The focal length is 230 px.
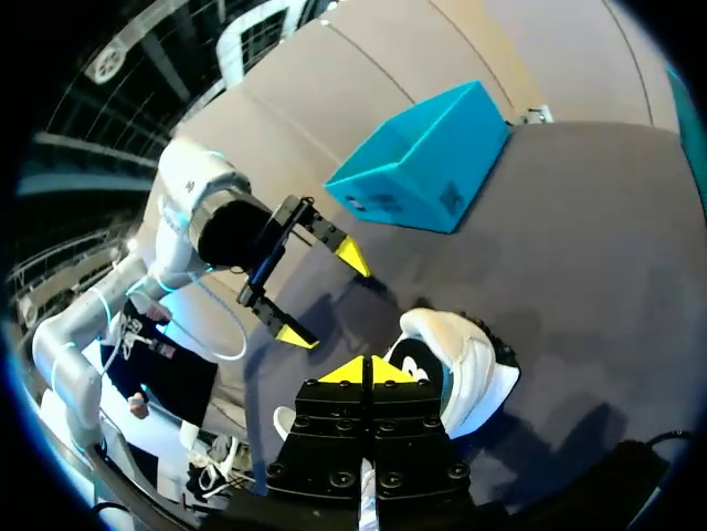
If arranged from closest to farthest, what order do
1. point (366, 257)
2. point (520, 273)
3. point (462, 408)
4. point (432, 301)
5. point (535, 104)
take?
point (462, 408), point (520, 273), point (432, 301), point (366, 257), point (535, 104)

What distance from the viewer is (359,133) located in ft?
5.17

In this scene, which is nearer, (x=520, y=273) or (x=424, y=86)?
(x=520, y=273)

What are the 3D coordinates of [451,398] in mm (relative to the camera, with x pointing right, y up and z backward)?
(53, -82, -128)

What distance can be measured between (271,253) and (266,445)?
1.390ft

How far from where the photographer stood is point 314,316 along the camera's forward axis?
52.0 cm

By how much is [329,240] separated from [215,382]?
3.637 feet

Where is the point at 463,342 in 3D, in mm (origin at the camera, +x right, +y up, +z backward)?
(62, -46, -140)

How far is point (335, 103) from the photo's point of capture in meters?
1.41

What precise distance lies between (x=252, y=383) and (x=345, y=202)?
1.913ft

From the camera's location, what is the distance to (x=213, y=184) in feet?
0.69

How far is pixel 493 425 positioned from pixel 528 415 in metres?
0.04

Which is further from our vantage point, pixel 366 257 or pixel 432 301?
pixel 366 257

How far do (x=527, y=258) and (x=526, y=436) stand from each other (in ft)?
0.63

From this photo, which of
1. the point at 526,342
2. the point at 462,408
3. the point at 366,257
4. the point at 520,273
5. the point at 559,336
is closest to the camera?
the point at 462,408

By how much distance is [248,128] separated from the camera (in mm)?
1241

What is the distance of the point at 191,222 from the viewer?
0.514ft

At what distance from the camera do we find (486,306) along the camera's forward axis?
0.785ft

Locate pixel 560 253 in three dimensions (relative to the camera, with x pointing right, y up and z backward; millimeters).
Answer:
(214, 20, -195)

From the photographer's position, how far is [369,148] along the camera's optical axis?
611mm

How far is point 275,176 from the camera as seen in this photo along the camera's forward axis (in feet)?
4.64

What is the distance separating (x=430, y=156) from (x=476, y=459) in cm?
36.6

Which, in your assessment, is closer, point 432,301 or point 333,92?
point 432,301
